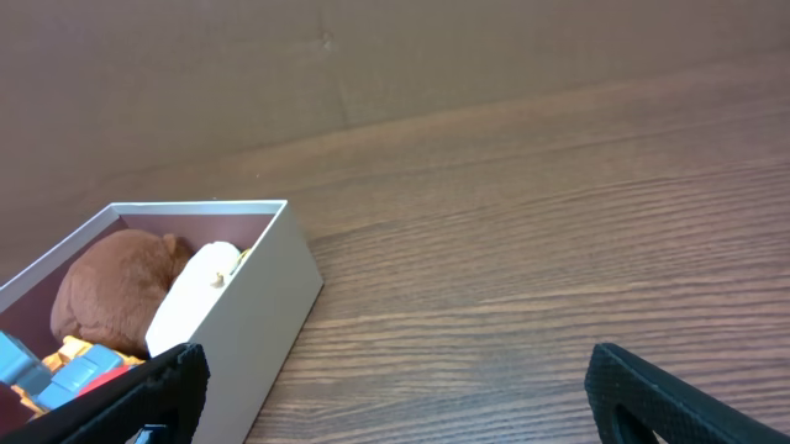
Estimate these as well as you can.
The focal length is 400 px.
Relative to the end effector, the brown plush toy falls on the left.
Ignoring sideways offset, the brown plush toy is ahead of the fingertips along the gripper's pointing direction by 0.18 m.
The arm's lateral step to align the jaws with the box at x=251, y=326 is 0.09 m left.
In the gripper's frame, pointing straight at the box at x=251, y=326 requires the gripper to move down.
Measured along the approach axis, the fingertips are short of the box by 0.14 m.
